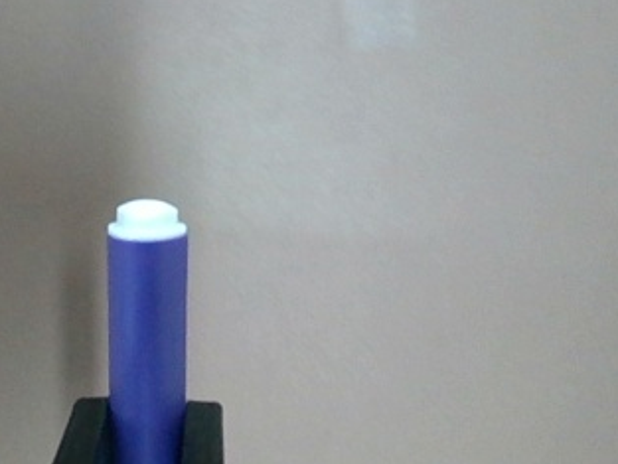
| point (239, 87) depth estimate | 31.8cm. |
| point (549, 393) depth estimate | 36.7cm. |
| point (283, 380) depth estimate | 34.3cm. |
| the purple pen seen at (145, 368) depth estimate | 15.2cm. |
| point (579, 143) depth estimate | 34.9cm. |
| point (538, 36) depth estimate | 33.7cm. |
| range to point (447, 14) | 32.9cm. |
